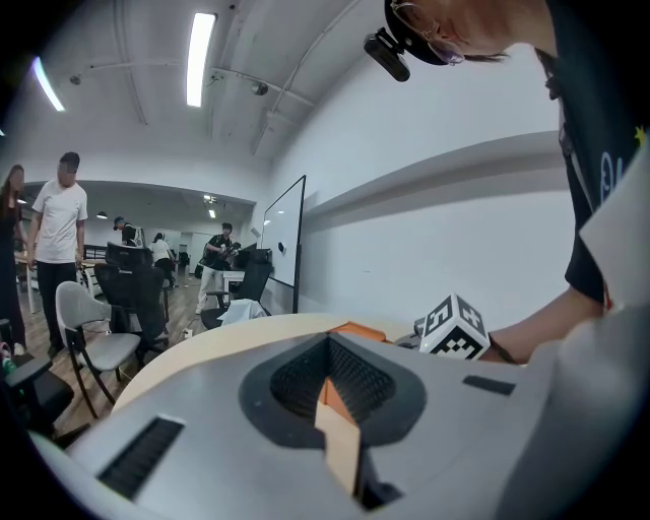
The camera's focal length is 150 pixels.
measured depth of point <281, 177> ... 2.12 m
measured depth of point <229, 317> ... 1.04 m
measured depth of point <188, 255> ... 4.10 m
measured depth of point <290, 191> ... 1.35 m
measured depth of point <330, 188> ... 1.08 m
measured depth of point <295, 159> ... 1.77 m
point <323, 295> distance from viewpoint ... 1.31 m
